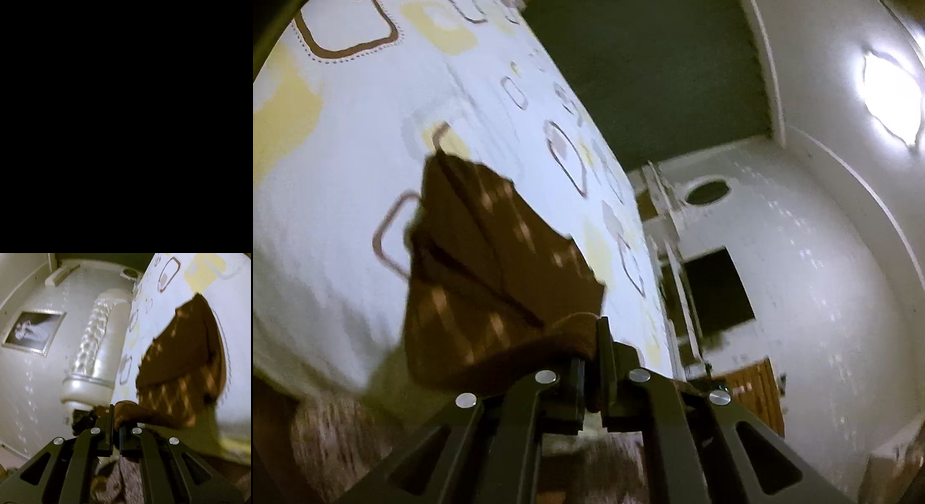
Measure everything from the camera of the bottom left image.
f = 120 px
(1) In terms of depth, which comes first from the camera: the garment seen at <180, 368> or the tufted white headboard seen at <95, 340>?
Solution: It's the garment.
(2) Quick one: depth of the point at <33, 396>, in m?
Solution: It's roughly 1.265 meters from the lens.
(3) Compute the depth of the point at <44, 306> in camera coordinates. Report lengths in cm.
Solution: 149.8 centimeters.
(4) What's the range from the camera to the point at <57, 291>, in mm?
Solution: Somewhere near 1635 millimeters.
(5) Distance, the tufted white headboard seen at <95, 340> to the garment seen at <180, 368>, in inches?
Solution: 50.0 inches
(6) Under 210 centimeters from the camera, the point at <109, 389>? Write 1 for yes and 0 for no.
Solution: 1
